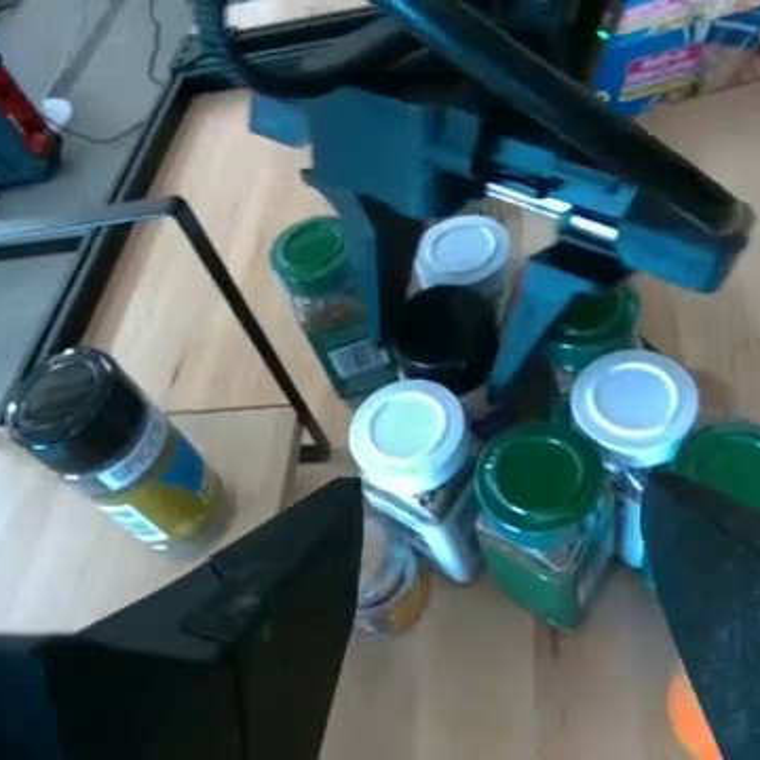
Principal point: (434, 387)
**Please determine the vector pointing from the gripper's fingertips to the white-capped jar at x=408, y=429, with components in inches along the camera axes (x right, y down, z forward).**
(-0.8, -0.1, 5.8)

